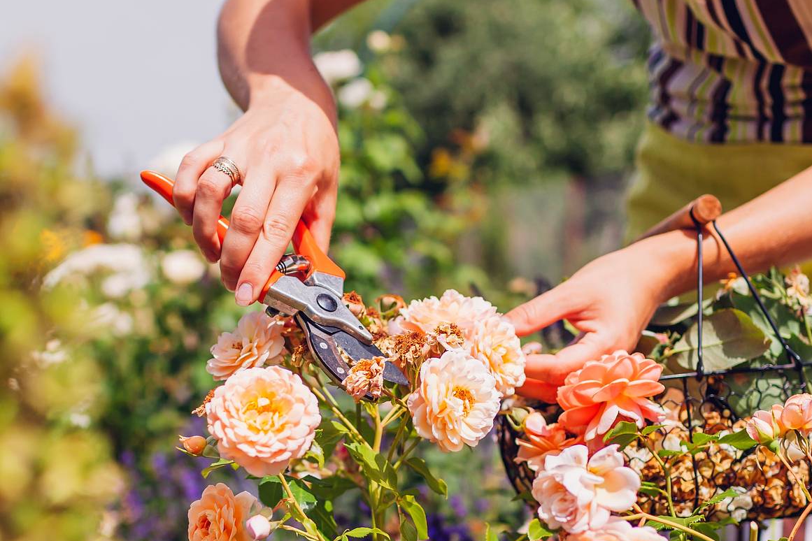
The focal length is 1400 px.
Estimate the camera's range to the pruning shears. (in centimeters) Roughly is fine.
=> 84
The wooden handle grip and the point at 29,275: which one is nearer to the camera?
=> wooden handle grip
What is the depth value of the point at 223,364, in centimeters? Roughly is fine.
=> 83
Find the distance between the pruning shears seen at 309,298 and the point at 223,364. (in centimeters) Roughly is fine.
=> 7
